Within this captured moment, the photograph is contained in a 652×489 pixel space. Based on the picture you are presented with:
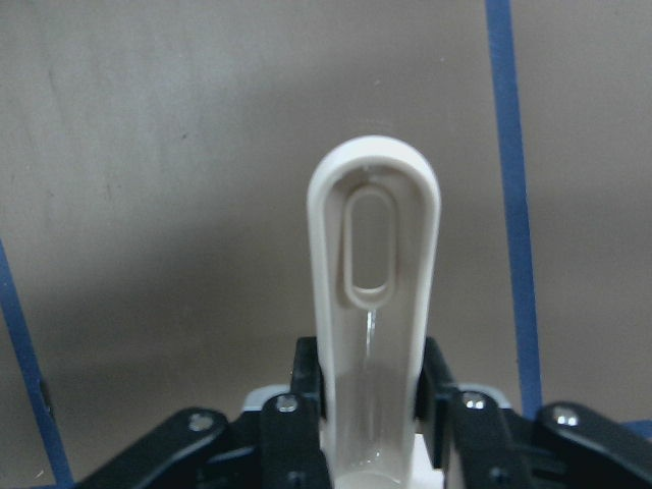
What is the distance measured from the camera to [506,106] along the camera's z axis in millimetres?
197

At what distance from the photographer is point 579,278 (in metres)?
0.210

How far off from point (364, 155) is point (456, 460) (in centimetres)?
7.4

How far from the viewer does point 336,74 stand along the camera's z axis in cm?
19.8

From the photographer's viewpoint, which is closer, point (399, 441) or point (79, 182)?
point (399, 441)

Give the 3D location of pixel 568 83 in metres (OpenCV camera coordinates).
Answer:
(0.096, -0.065, 0.194)

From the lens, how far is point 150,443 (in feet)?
0.311

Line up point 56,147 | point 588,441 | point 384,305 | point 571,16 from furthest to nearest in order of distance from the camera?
point 56,147 > point 571,16 > point 384,305 > point 588,441

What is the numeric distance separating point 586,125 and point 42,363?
271 mm

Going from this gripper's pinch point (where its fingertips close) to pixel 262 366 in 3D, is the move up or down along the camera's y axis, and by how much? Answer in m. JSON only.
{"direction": "down", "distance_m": 0.020}

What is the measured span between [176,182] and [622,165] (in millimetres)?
191

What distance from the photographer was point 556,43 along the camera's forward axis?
19.1 cm

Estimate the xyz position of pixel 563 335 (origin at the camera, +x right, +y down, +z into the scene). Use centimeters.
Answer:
(10.4, 4.2, 21.6)

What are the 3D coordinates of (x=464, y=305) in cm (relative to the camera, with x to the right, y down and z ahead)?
(5.9, 2.8, 21.5)

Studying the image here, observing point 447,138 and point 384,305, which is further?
point 447,138

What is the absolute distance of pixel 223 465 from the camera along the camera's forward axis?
99 mm

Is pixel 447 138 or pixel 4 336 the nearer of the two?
pixel 447 138

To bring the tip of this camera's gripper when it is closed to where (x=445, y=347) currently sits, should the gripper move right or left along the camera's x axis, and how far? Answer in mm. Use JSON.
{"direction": "right", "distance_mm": 40}

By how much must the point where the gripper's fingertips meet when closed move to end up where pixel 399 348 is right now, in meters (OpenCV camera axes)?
(0.009, -0.006, -0.012)

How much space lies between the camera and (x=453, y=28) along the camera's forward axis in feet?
0.630

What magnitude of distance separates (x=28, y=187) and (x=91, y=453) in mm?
135

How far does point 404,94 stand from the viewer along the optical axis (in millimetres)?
198

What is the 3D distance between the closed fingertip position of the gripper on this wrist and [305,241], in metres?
0.071

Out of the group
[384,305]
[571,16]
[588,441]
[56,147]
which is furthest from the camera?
[56,147]

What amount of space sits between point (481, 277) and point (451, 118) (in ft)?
0.232

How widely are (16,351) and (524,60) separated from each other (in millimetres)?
267

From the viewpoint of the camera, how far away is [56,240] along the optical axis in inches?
8.60
